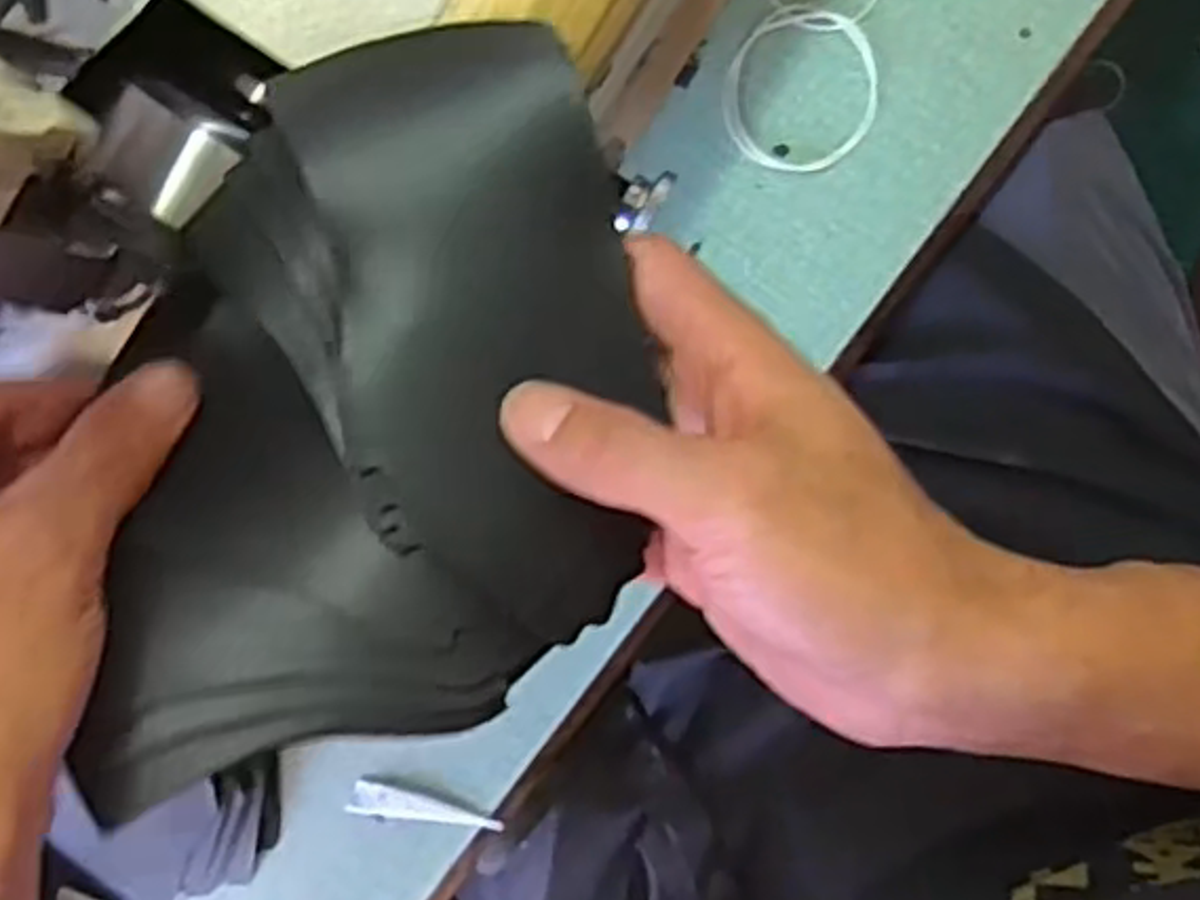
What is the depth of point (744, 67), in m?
0.439
